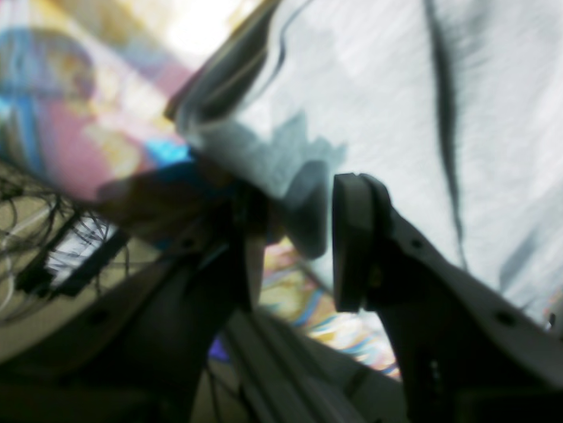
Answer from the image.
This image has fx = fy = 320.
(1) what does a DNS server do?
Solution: It translates domain names into the IP addresses computers use to reach each other.
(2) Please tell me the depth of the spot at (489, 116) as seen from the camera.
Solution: 17.1 centimeters or so.
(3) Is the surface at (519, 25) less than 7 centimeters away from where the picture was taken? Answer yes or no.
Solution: No.
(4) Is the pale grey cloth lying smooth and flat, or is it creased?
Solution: creased and bunched up
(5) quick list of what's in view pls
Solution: A pale grey fabric, a colourful patterned material, dark gripper fingers and some thin wire-like loops on the left.
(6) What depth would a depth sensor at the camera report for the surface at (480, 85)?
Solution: I'd estimate 16.1 centimeters.
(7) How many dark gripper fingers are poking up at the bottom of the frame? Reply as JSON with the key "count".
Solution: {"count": 2}
